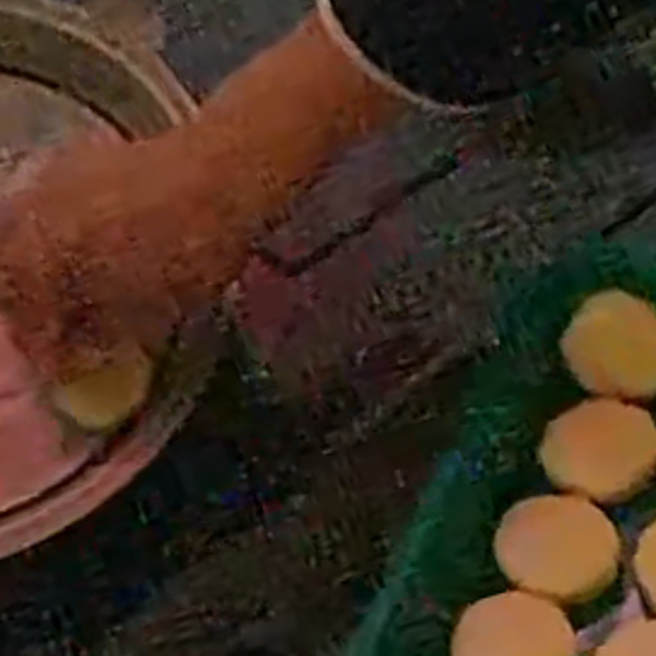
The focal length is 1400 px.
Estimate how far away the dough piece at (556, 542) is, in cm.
47.5
